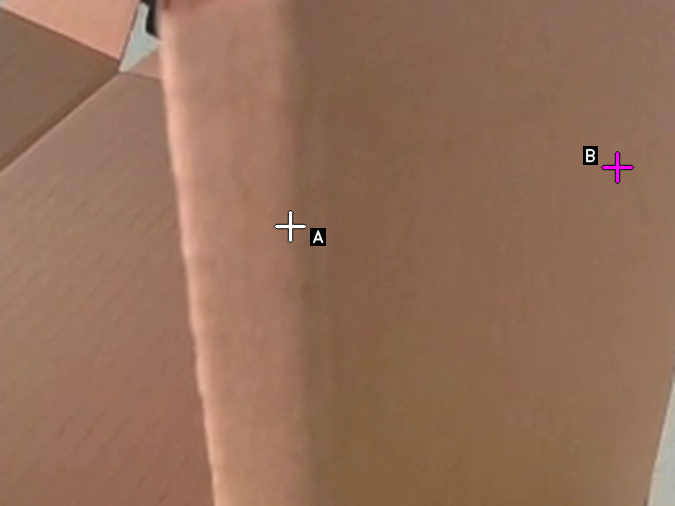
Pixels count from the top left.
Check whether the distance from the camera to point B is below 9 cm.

Yes.

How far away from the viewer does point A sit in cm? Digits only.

5.3

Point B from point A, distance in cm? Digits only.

3.1

